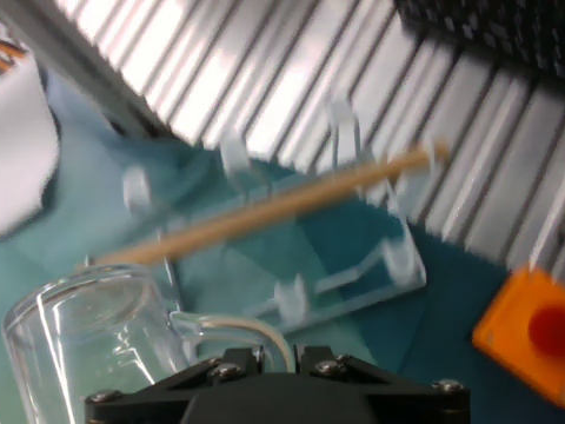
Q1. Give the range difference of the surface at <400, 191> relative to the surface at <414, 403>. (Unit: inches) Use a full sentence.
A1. Subtracting the depth of the surface at <414, 403> from that of the surface at <400, 191> gives 15.2 inches.

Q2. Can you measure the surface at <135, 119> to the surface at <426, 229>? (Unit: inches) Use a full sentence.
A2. The surface at <135, 119> and the surface at <426, 229> are 11.3 inches apart.

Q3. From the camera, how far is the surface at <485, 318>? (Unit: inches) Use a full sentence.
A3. The z-distance from the camera to the surface at <485, 318> is 17.3 inches.

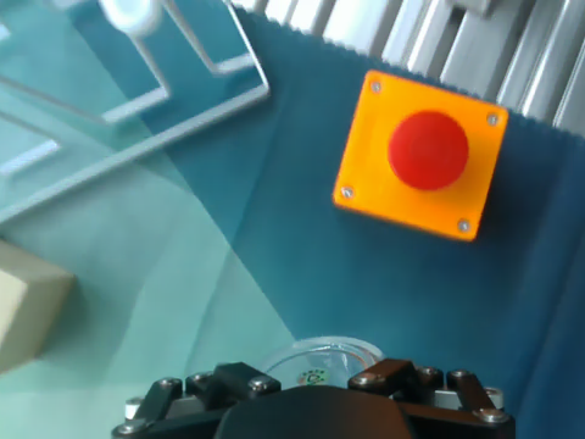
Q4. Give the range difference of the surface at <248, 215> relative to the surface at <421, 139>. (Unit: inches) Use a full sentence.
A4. Subtracting the depth of the surface at <421, 139> from that of the surface at <248, 215> gives 3.6 inches.

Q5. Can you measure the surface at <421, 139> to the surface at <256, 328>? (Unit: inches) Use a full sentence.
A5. The surface at <421, 139> and the surface at <256, 328> are 6.5 inches apart.

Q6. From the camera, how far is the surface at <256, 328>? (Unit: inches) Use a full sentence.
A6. The z-distance from the camera to the surface at <256, 328> is 14.0 inches.

